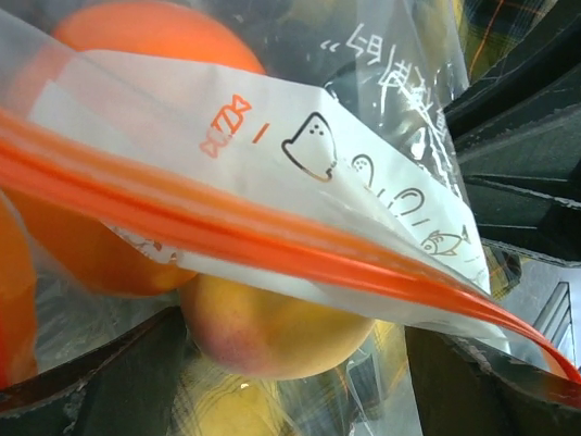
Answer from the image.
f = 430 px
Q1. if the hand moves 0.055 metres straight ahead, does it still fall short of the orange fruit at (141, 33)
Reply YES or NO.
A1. NO

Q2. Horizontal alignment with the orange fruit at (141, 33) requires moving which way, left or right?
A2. left

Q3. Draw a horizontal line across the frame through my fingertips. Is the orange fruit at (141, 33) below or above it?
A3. above

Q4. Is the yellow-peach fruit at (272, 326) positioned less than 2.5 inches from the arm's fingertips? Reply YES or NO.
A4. YES

